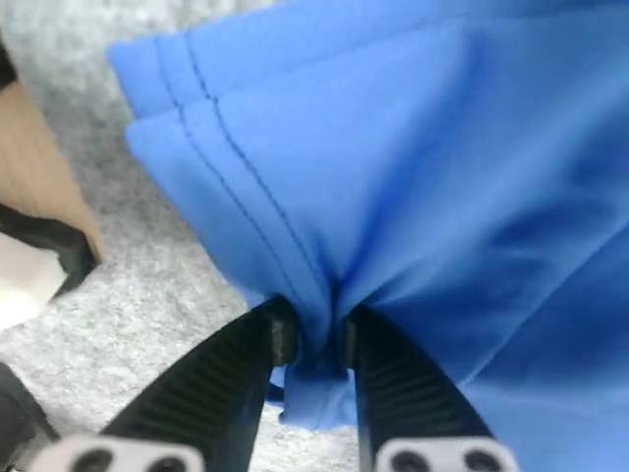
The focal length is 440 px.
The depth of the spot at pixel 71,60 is 7.9 cm.
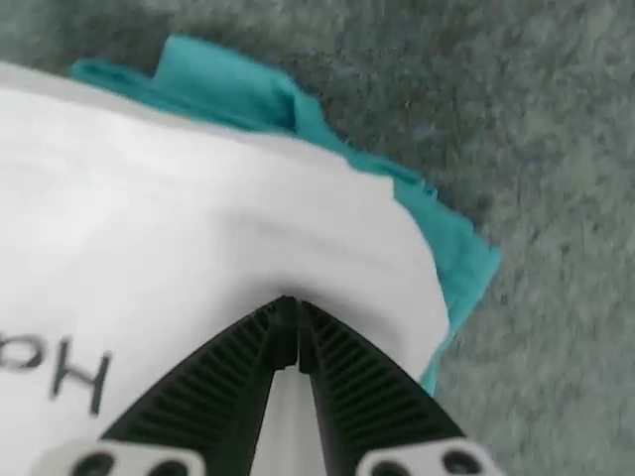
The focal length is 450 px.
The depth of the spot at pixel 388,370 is 10.0 cm.
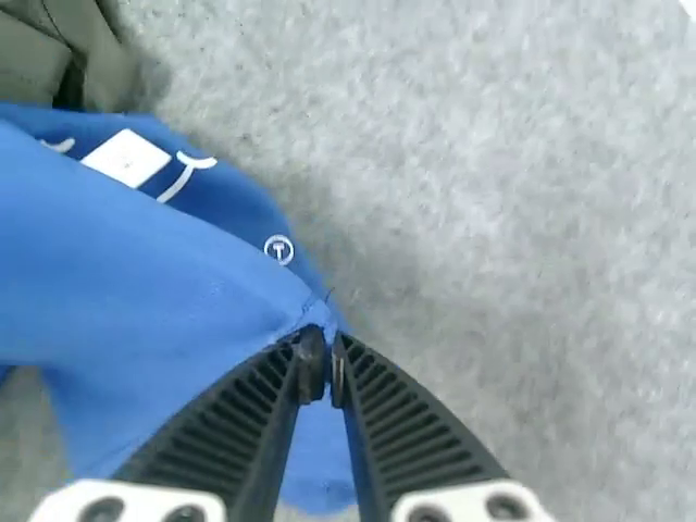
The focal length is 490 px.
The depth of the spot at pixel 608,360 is 24.9 cm.
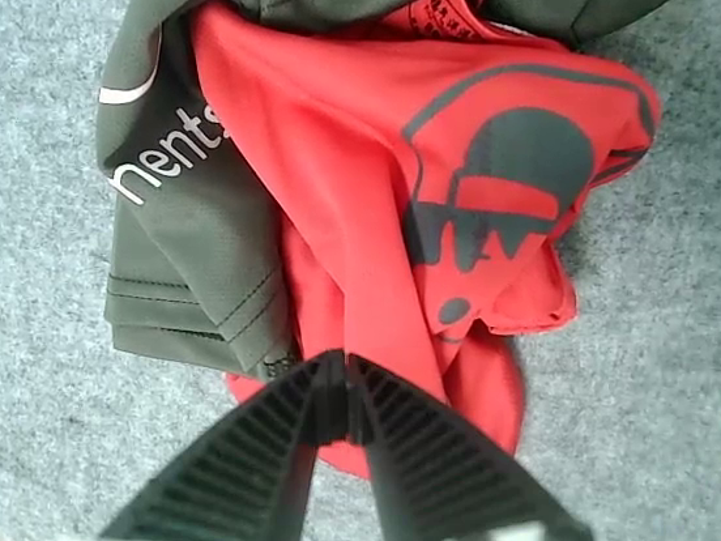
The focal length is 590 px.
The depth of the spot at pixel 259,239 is 19.9 cm.
